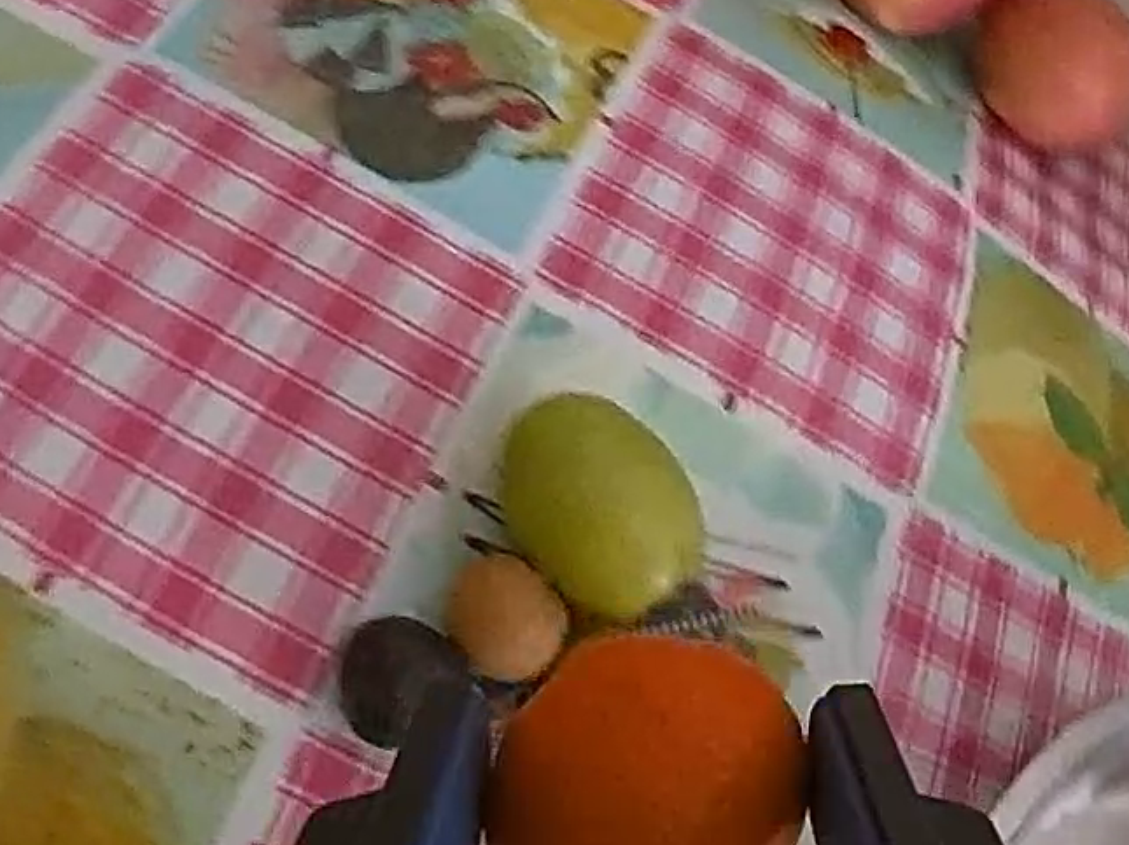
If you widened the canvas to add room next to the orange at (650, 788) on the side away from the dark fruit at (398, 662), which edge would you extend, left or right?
right
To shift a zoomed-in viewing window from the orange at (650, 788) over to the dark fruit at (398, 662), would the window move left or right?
left
